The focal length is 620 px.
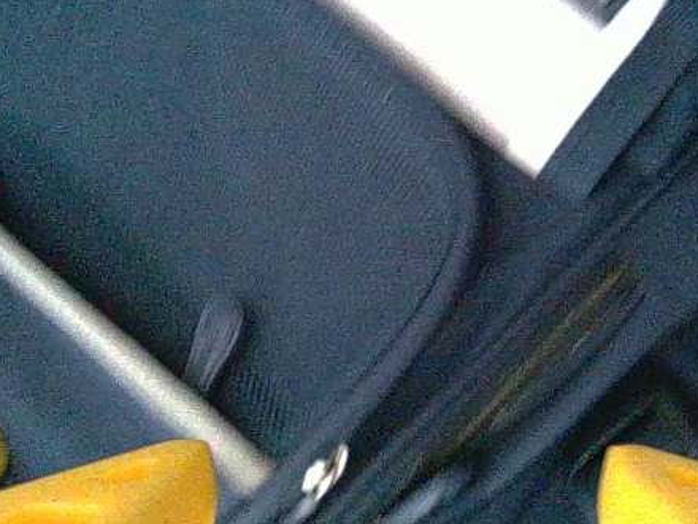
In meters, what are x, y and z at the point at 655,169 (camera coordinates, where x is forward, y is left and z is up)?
(0.120, -0.062, 0.019)

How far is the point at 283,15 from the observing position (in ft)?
0.52

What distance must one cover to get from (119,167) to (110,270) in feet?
0.10

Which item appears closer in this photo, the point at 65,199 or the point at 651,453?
the point at 651,453

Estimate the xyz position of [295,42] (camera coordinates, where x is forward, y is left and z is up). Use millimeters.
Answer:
(156, 13, 55)

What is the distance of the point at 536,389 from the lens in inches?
5.26

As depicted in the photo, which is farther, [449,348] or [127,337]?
[127,337]

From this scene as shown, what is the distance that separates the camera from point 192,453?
8.7cm

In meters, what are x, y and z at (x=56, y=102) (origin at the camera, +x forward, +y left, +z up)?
(0.203, 0.093, 0.051)

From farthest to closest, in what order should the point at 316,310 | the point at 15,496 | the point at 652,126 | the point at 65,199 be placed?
the point at 65,199
the point at 316,310
the point at 652,126
the point at 15,496

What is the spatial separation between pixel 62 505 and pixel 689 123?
0.12m

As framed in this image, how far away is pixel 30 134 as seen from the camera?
0.21 meters

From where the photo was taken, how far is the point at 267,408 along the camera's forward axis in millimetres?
160

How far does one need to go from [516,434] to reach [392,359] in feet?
0.10

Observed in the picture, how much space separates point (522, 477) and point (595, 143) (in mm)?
75

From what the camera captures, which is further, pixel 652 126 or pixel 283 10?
pixel 283 10

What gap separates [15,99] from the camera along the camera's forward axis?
0.698 ft

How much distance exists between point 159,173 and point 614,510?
14.5 cm

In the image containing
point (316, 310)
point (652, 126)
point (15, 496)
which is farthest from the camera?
point (316, 310)

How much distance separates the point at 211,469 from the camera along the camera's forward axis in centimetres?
9.5

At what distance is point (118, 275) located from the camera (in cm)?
18.8

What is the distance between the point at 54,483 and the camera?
0.08 meters

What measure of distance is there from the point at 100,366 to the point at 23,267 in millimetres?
38
